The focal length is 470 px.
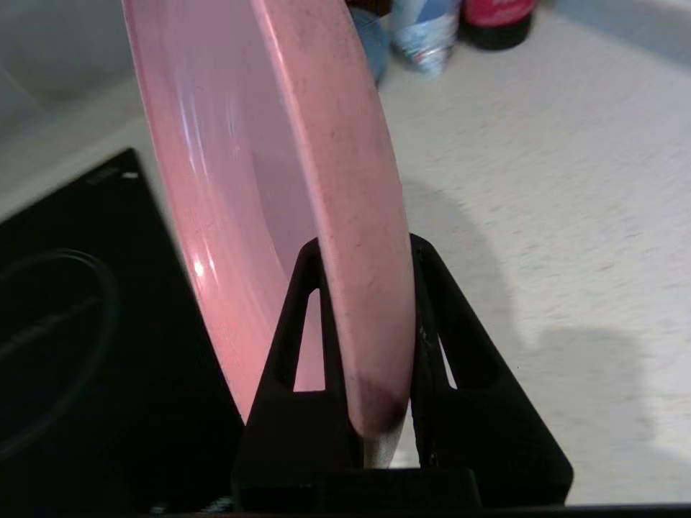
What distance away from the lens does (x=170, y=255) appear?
379 millimetres

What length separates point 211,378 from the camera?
0.980 ft

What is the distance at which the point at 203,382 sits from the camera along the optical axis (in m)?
0.30

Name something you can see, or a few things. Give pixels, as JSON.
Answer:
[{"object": "black cooktop", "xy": [16, 346]}, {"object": "pink plate", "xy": [261, 180]}]

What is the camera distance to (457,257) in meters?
0.33

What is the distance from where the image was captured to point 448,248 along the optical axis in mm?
337

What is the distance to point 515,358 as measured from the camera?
282mm
